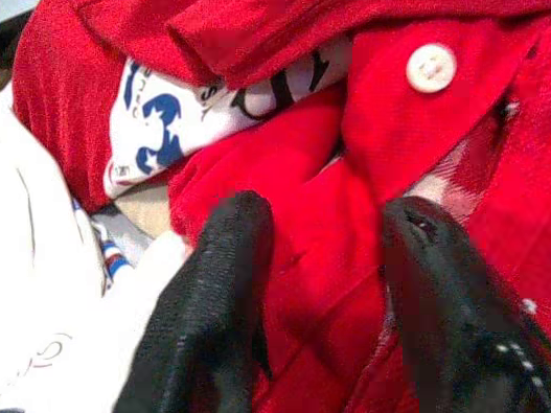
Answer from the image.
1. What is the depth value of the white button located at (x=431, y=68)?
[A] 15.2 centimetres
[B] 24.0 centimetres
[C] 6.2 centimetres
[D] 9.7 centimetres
D
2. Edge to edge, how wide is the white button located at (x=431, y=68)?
1.1 centimetres
